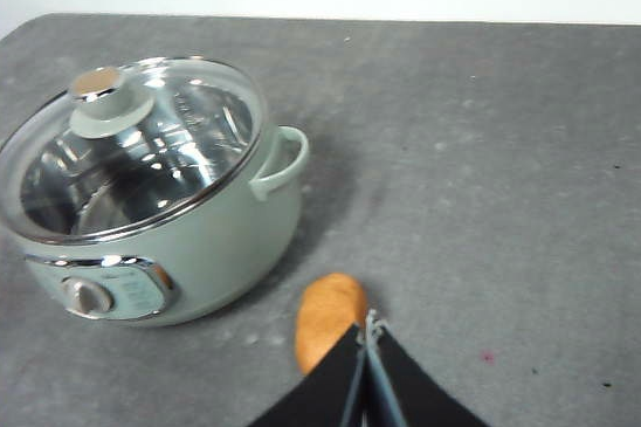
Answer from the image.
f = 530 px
**Question:** In this image, how far are the gripper's fingertips from the knob at (88, 298)?
**Answer:** ~34.6 cm

